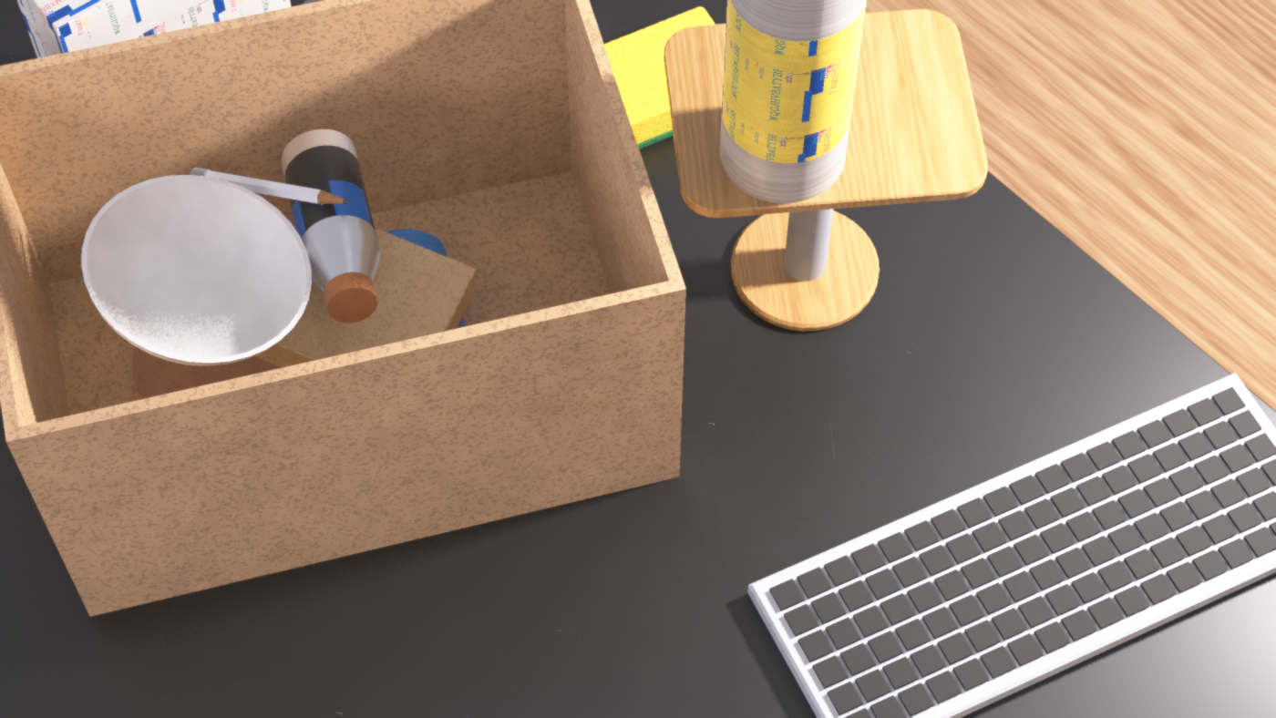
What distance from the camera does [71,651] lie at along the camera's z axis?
4.574ft

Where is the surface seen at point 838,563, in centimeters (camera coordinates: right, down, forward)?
(12.4, 12.7, 140.7)

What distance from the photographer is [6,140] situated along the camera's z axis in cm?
140.0

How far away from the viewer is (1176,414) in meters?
1.464

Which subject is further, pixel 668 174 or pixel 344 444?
pixel 668 174

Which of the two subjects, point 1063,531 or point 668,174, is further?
point 668,174

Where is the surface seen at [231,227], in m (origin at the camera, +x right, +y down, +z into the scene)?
(-0.246, -0.080, 1.371)

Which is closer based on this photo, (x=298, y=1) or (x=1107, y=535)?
(x=1107, y=535)

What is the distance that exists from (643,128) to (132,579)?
0.472 m

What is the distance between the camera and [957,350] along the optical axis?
1.509 meters

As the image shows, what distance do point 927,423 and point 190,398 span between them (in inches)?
19.61

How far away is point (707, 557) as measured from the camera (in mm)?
1429

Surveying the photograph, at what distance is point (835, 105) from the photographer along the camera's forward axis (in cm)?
128.5

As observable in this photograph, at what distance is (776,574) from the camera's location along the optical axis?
1.407 m

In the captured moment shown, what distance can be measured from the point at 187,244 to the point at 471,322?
22.5cm

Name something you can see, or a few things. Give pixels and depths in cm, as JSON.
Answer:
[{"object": "bowl", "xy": [196, 270], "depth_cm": 135.8}, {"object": "bottle", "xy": [334, 226], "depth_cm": 135.0}]

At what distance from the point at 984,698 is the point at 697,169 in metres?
0.362

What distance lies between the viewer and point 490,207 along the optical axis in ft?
5.138
